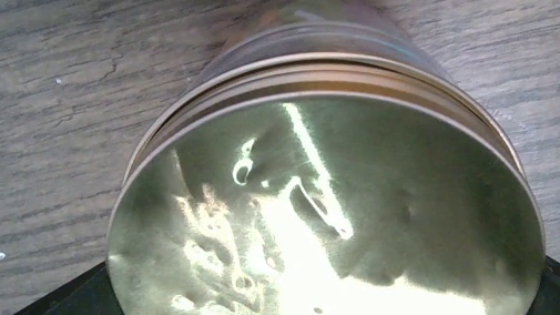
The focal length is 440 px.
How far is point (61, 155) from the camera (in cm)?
17.0
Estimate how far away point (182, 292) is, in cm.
8.1
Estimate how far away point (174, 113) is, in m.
0.078
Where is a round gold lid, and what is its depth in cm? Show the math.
Pixel: (333, 240)
Endpoints: (109, 239), (542, 239)
Span in pixels = 542 − 109 = 433 px
Real span ≈ 7.7 cm
Depth = focal length × real span ÷ span in pixels = 440 × 7.7 ÷ 433 = 7.8 cm
